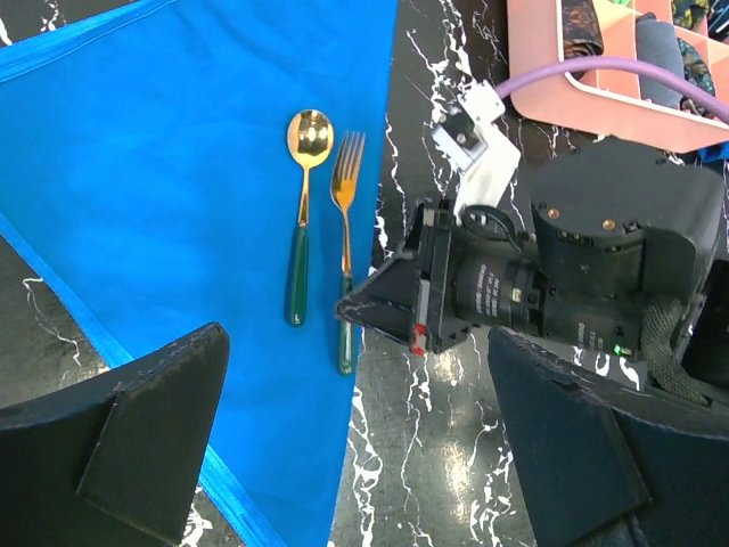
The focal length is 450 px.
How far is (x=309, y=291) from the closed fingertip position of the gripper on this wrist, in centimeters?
23.1

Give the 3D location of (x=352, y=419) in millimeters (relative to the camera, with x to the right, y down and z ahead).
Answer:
(-12, 121, 379)

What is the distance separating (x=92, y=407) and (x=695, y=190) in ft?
0.652

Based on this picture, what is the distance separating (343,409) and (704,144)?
533 mm

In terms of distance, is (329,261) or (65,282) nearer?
(65,282)

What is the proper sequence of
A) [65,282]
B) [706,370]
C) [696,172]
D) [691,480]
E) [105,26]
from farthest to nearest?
[105,26]
[65,282]
[706,370]
[696,172]
[691,480]

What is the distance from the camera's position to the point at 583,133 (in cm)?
51.5

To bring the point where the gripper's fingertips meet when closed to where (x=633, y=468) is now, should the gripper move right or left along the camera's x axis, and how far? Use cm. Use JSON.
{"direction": "right", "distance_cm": 4.6}

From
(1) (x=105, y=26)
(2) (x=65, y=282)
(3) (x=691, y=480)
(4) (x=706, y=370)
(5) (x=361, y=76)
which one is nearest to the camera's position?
(3) (x=691, y=480)

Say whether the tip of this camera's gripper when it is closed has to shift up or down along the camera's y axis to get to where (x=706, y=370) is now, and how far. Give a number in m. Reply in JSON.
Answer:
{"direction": "down", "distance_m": 0.022}

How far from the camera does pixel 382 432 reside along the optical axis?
38.8 centimetres

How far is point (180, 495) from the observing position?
109 millimetres

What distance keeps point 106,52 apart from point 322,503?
1.291 feet

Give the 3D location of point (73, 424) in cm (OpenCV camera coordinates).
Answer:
(-4.5, 2.3, 6.8)

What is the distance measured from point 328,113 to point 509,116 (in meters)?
0.206

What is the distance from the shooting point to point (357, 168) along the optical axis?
15.65 inches

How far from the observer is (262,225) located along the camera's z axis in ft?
1.205

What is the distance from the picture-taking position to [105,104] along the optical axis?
33.4cm

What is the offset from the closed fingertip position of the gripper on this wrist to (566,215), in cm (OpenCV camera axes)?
(8.4, -4.5, 3.2)

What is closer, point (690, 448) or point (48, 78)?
point (690, 448)

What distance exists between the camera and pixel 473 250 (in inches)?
10.72

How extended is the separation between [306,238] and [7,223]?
21.0cm

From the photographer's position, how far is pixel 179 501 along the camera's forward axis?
109mm

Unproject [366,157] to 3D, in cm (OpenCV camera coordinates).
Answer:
(0.0, -11.0, 40.8)

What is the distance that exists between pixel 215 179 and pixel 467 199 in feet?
0.668

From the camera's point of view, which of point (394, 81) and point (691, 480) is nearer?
point (691, 480)

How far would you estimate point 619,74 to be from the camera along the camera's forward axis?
468mm
